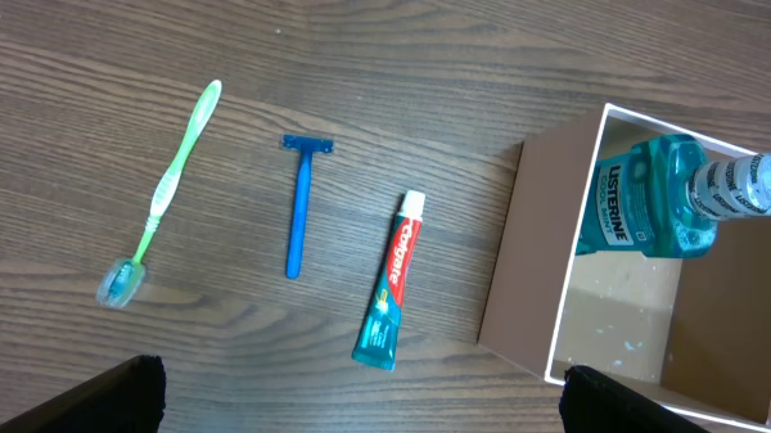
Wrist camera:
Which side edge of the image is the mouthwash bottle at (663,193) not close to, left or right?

Left.

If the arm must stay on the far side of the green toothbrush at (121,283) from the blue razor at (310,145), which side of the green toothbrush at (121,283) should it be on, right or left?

Left.

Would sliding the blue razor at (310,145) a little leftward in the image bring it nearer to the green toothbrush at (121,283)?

Yes.

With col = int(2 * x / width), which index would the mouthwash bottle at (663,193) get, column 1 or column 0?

Column 1.

